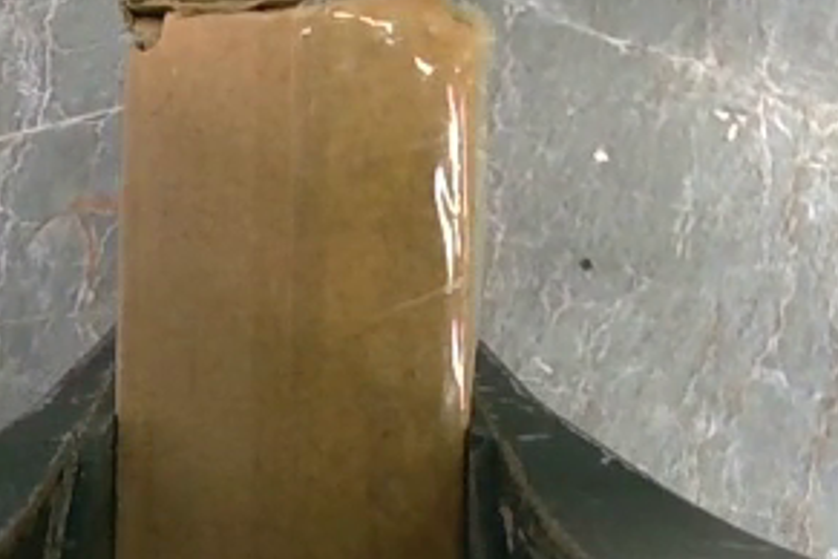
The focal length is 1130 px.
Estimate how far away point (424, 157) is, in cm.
10.1
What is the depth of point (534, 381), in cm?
23.0
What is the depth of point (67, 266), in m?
0.245
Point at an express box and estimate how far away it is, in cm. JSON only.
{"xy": [295, 456], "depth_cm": 10.1}
